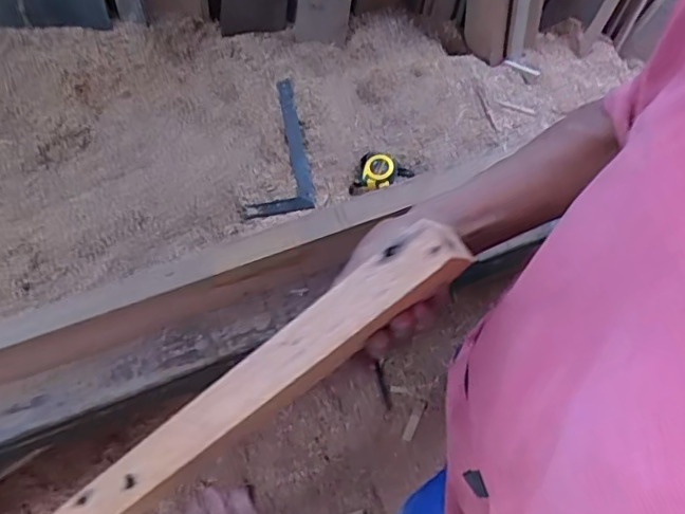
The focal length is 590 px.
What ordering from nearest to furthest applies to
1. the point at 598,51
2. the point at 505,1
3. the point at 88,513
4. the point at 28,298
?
1. the point at 88,513
2. the point at 28,298
3. the point at 505,1
4. the point at 598,51

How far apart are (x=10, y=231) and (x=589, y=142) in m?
0.968

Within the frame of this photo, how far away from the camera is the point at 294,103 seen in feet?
3.814

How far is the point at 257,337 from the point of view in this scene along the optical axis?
0.846 metres

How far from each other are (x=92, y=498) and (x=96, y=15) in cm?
95.9

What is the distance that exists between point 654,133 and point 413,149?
84.9cm

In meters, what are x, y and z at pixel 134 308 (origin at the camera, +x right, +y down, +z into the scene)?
(-0.272, 0.067, 0.777)

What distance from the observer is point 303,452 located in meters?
1.347

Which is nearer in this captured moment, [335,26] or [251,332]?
[251,332]

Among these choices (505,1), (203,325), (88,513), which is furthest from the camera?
(505,1)

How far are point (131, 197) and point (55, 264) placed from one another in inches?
7.06

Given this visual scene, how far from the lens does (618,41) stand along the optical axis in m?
1.338

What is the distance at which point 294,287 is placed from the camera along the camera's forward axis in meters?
0.853

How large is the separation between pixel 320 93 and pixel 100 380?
666 millimetres

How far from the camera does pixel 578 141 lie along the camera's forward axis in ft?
1.611

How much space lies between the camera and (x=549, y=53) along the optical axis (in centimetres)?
134.1

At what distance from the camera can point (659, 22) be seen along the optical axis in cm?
131.7

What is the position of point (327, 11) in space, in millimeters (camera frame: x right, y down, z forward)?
(-31, -489, 1182)

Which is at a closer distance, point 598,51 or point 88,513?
point 88,513

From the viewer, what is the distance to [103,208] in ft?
3.533

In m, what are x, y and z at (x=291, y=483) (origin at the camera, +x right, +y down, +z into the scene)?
(-0.115, 0.510, 1.336)

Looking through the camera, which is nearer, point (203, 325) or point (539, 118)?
point (203, 325)

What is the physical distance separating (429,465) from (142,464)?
0.975 metres
